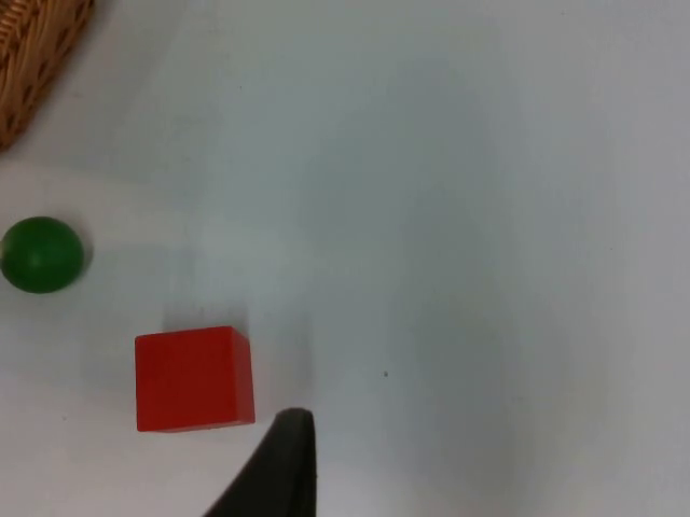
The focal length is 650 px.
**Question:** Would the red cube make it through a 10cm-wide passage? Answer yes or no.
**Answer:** yes

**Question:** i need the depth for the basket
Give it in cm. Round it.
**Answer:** approximately 38cm

